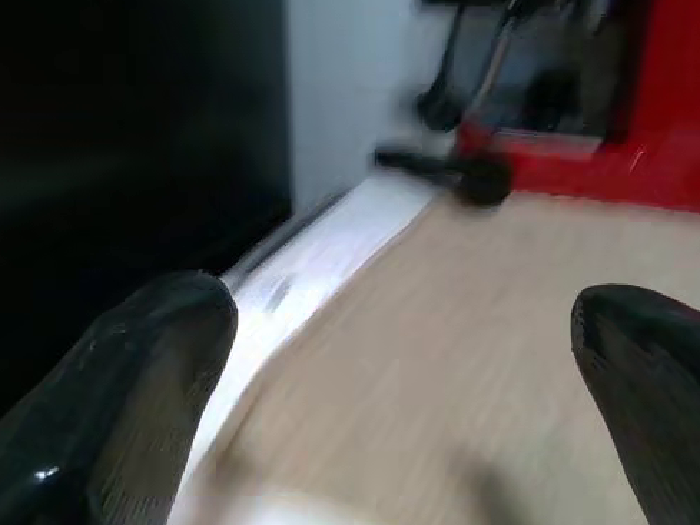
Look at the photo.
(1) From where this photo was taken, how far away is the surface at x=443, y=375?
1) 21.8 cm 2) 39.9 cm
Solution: 1
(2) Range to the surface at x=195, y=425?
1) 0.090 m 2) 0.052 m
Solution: 1
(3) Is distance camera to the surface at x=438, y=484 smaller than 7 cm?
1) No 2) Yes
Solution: 1
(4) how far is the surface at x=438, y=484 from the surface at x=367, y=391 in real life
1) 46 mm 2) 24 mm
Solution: 1
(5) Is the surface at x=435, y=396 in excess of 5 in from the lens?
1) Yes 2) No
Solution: 1
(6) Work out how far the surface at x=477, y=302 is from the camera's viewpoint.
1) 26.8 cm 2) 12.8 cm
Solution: 1
